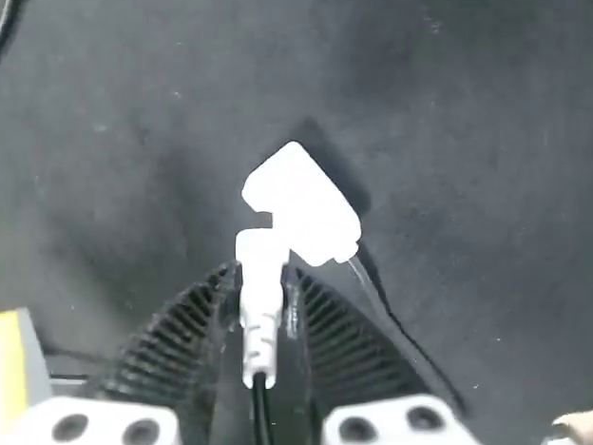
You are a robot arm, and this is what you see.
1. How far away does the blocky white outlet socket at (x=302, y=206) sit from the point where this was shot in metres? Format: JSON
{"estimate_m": 0.185}
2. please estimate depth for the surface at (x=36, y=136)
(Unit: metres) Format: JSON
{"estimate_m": 0.202}
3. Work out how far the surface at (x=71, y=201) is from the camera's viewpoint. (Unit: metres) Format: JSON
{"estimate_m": 0.216}
